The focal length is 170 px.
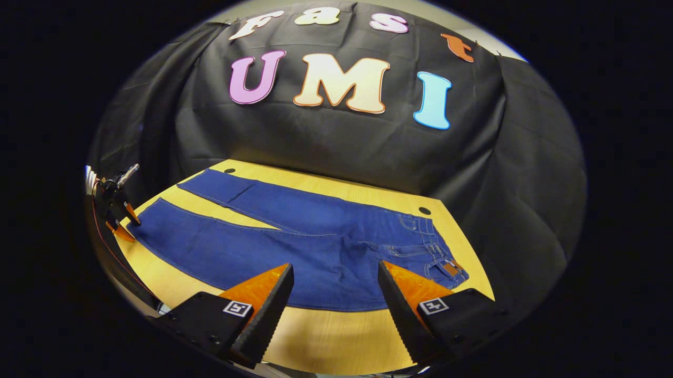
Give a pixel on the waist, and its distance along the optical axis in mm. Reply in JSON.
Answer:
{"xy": [441, 252], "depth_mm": 375}

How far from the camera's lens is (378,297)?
0.250 metres

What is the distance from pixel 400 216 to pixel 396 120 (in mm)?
430

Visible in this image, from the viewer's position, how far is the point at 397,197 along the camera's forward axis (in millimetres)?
694

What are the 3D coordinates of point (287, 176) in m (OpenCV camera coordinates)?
(-0.208, -0.080, 0.683)

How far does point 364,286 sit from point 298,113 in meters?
0.689

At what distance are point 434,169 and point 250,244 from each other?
78.4cm

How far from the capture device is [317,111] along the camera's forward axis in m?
0.602

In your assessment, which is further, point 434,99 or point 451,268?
point 434,99

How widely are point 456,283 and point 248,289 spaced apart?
1.381 ft

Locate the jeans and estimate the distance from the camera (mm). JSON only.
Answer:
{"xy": [294, 247], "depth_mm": 339}

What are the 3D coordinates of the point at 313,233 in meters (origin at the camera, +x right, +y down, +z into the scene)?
(-0.059, 0.111, 0.390)

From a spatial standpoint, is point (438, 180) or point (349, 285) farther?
point (438, 180)

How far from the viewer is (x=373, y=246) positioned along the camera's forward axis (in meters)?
0.384

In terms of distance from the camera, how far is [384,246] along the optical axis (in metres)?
0.390

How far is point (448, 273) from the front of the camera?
30.1 cm

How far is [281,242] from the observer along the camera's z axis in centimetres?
34.2

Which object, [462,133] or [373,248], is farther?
[462,133]

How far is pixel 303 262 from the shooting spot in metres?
0.305
